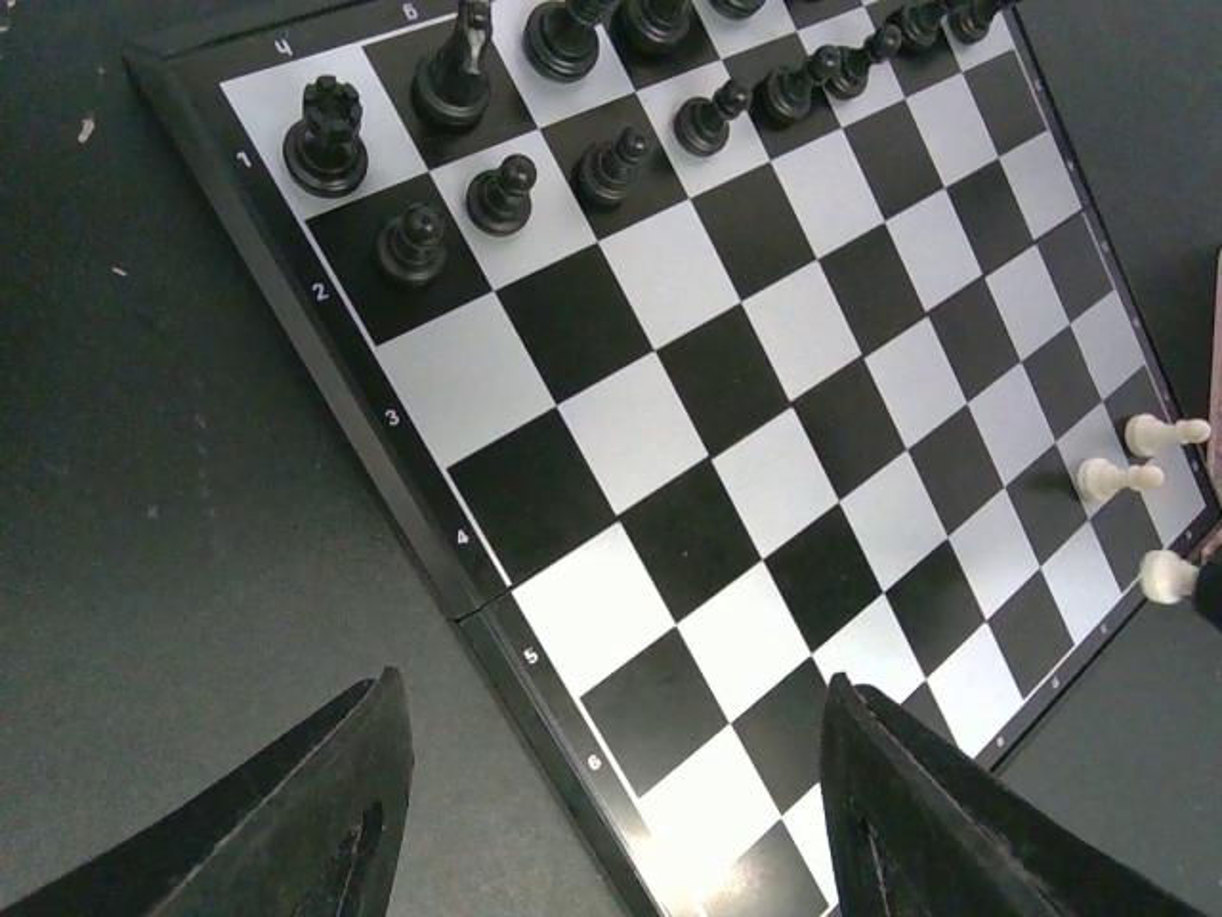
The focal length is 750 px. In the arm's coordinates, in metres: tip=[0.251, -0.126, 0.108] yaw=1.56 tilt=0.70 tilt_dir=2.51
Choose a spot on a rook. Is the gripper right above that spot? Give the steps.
Rook: pixel (325, 138)
Going straight down, the gripper lands at: (446, 635)
Offset right in the picture ≈ -0.035 m
Offset up in the picture ≈ 0.102 m
Picture right, in the arm's axes = (cos(yaw), sin(yaw)) = (cos(1.56), sin(1.56)) = (0.011, 1.000)
Picture up, in the arm's axes = (-sin(yaw), cos(yaw)) = (-1.000, 0.011)
Move = offset right × picture right + offset up × picture up = -0.035 × (0.011, 1.000) + 0.102 × (-1.000, 0.011) = (-0.102, -0.034) m
Target = tip + move = (0.251, -0.126) + (-0.102, -0.034) = (0.149, -0.160) m
Distance to move = √((-0.102)² + (-0.034)²) = 0.108 m
Lined up (within 0.02 m)? 0.108 ≥ 0.02, so no
